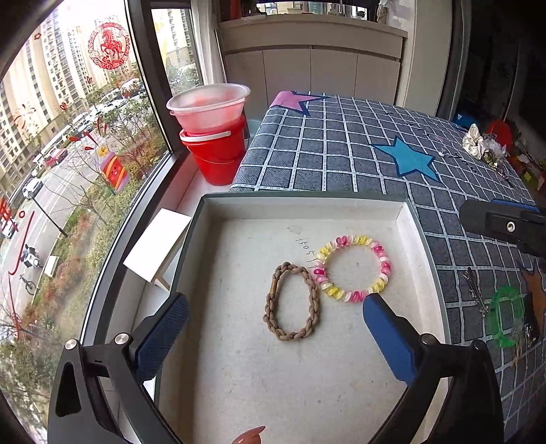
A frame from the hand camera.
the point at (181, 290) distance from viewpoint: 14.9 centimetres
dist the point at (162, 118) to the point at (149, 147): 17.5 centimetres
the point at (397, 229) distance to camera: 19.9 centimetres
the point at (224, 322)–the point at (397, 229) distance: 19.3 centimetres
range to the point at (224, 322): 15.6 centimetres
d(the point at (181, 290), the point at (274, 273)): 7.7 centimetres
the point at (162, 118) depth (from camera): 85.8 centimetres
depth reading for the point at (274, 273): 17.0 centimetres
